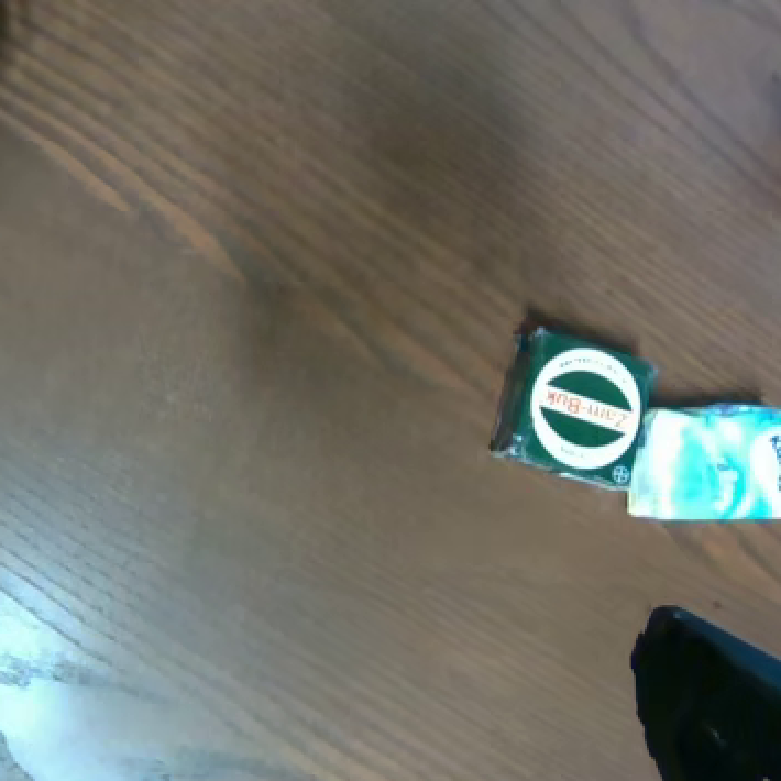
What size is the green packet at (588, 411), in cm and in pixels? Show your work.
Physical span ≈ 6.3 cm
Opposite edges: (504, 389), (638, 425)
Apparent span = √((638 - 504)² + (425 - 389)²) = 139 px
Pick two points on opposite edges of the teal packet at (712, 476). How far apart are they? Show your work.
Physical span ≈ 5.3 cm
Opposite edges: (712, 408), (712, 520)
Apparent span = 520 - 408 = 112 px
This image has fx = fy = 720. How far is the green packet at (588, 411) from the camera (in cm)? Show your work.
Depth = focal length × physical span / apparent span = 720 × 6.3 / 139 = 32.6 cm
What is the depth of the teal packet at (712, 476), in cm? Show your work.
Depth = focal length × physical span / apparent span = 720 × 5.3 / 112 = 34.1 cm
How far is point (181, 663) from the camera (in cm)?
32.2
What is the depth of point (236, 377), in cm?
33.7
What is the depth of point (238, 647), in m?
0.326
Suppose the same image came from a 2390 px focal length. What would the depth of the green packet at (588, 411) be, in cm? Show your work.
Depth = focal length × physical span / apparent span = 2390 × 6.3 / 139 = 108.3 cm
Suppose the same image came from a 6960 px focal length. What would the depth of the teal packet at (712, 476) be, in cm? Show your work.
Depth = focal length × physical span / apparent span = 6960 × 5.3 / 112 = 329.4 cm
